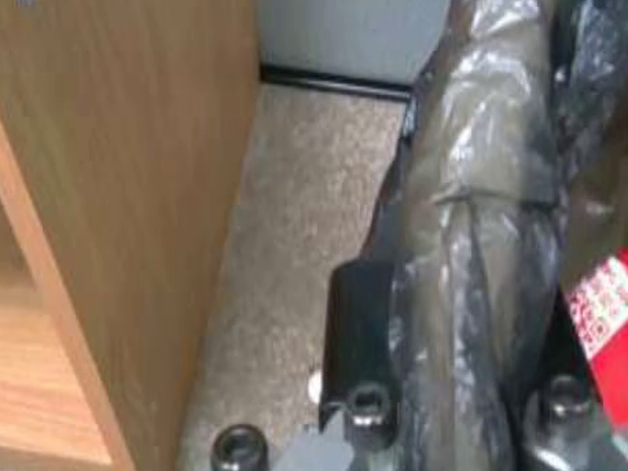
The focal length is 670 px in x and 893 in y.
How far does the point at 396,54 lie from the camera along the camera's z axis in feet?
1.934

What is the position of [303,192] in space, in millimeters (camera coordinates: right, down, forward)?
(-8, -27, 564)

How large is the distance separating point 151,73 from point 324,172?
0.766 feet

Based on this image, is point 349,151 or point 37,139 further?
point 349,151

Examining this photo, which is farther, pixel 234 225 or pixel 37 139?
pixel 234 225

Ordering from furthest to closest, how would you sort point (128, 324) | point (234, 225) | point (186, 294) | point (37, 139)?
point (234, 225) > point (186, 294) > point (128, 324) > point (37, 139)

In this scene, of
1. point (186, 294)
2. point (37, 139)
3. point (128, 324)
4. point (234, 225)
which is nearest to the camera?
point (37, 139)

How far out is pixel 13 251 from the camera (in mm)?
455

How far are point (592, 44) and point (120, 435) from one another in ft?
0.991

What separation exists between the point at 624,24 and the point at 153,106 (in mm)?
280

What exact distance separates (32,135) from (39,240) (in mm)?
35

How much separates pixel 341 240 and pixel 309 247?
0.086ft

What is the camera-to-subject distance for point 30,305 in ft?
1.434

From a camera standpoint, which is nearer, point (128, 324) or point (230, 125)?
point (128, 324)

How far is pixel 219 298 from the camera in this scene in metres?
0.518

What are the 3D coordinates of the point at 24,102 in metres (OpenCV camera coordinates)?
(-0.101, -0.035, 0.243)

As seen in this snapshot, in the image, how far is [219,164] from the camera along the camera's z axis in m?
0.507

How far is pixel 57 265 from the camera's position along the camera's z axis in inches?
10.98

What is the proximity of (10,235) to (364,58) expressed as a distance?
0.306 meters

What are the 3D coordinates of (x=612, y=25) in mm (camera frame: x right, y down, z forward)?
(60, -32, 130)

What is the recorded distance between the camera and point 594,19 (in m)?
0.129

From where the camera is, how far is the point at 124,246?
1.135ft

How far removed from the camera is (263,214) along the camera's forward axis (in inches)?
21.85
